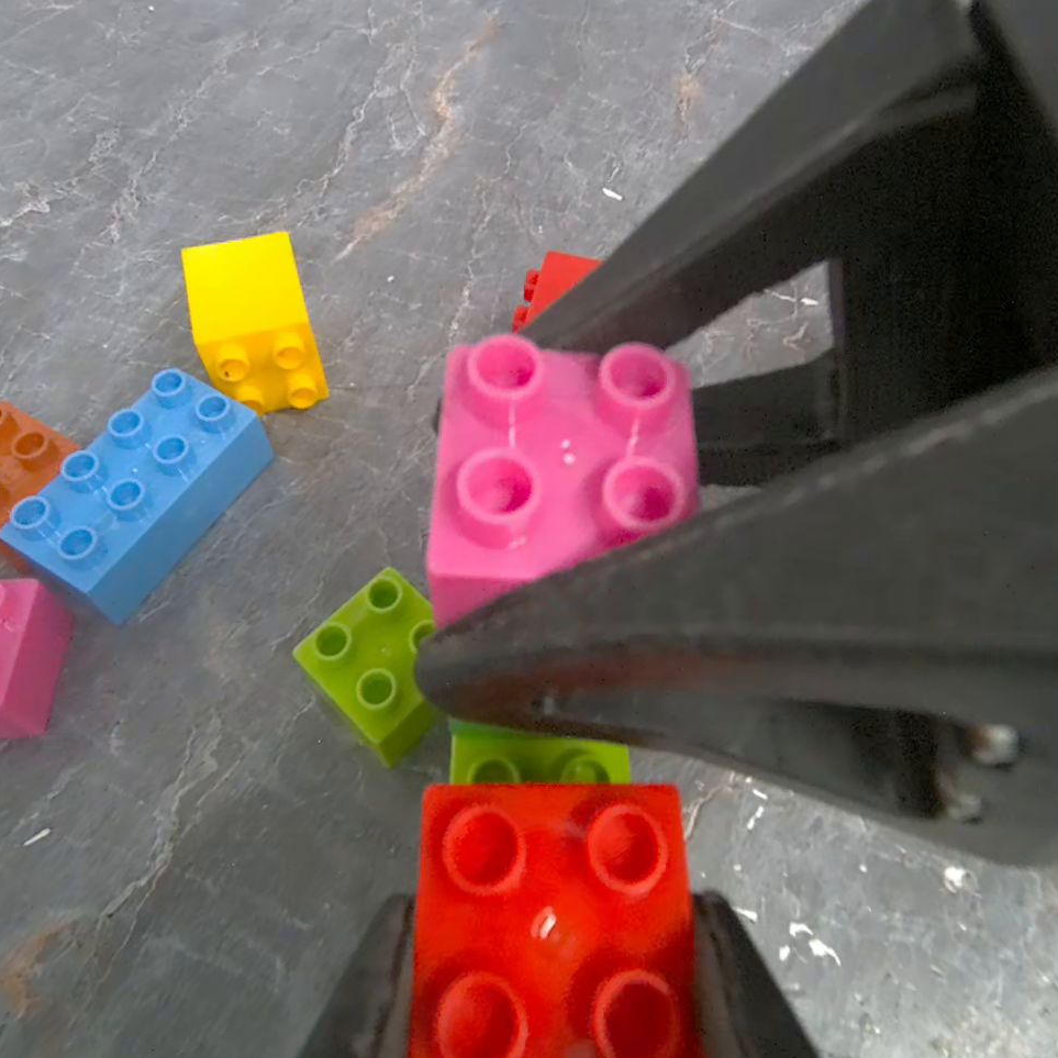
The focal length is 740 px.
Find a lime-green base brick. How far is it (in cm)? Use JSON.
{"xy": [358, 653], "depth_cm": 17.8}
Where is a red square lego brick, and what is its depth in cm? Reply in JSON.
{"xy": [556, 1023], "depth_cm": 8.0}
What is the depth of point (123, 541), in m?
0.191
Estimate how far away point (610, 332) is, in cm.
9.6
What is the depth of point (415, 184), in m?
0.298
